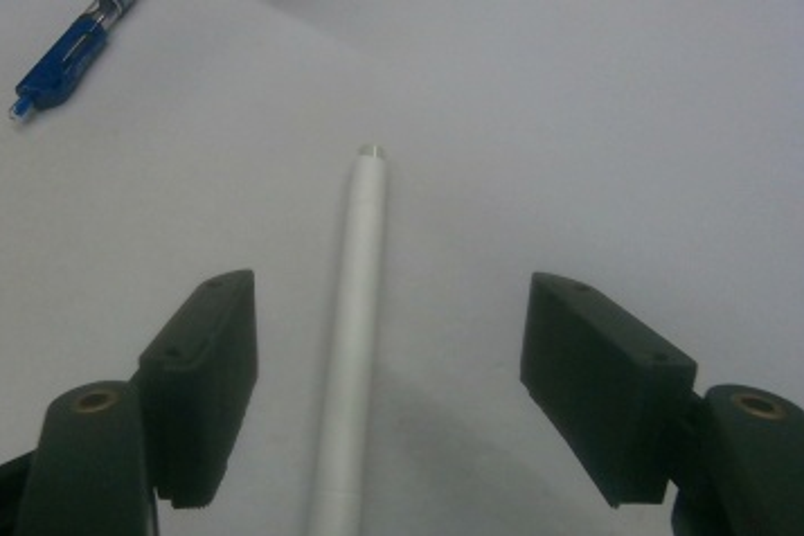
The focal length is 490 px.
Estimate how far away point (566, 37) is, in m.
0.232
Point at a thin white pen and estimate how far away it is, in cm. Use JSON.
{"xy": [359, 246], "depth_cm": 16.5}
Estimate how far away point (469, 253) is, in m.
0.170
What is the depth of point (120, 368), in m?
0.148
